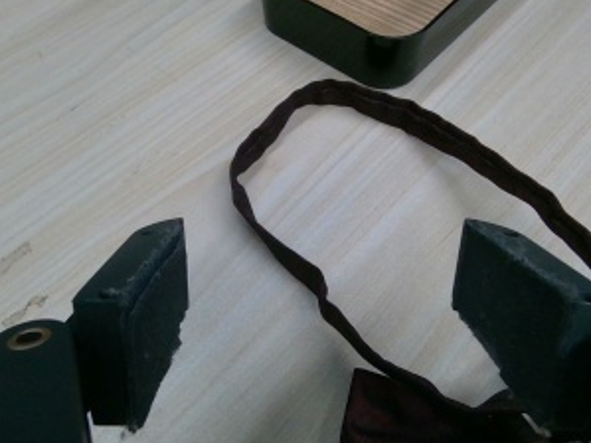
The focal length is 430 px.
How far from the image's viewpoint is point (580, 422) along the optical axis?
73 mm

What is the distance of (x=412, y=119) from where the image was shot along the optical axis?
0.20m

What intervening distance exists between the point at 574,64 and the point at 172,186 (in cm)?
20.5

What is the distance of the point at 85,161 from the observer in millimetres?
197

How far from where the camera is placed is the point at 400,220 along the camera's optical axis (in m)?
0.18

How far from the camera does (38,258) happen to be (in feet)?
0.57

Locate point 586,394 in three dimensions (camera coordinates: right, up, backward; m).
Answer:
(0.048, -0.029, -0.072)

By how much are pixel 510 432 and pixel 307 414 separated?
0.06 meters

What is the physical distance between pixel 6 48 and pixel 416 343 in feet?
0.88

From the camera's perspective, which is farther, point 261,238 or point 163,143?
point 163,143

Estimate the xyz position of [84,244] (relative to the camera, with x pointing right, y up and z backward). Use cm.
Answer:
(-8.8, -0.9, -17.6)

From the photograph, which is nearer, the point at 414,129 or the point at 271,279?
the point at 271,279

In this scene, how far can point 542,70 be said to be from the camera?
21.5 cm

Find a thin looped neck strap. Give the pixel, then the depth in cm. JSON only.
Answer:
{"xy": [420, 133], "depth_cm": 19.6}

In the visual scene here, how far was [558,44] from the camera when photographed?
0.22m

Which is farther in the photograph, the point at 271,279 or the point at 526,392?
the point at 271,279

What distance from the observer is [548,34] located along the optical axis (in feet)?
0.74

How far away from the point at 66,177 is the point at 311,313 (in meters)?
0.13
